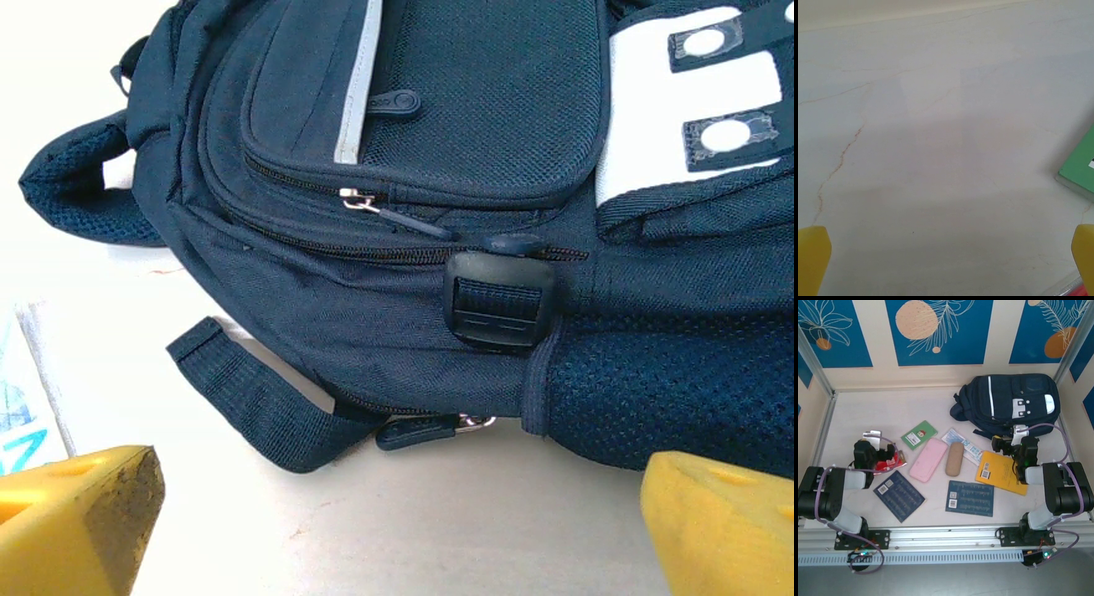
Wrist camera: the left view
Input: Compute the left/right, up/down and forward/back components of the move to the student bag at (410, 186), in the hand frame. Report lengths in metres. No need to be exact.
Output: 0.00 to the right; 0.03 up; 0.11 forward
